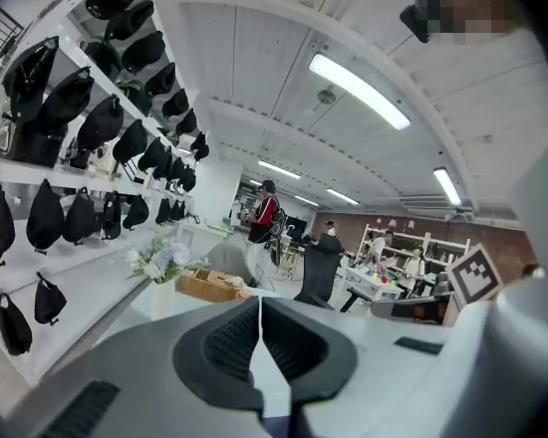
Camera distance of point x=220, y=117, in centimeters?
287.2 cm.
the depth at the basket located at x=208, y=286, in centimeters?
62.7 cm.
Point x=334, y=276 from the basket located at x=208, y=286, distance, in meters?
1.296 m.
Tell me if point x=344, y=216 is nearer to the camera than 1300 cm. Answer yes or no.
Yes.
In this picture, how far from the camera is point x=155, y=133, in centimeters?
77.0 cm.
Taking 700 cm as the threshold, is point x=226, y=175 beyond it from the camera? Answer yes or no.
No.
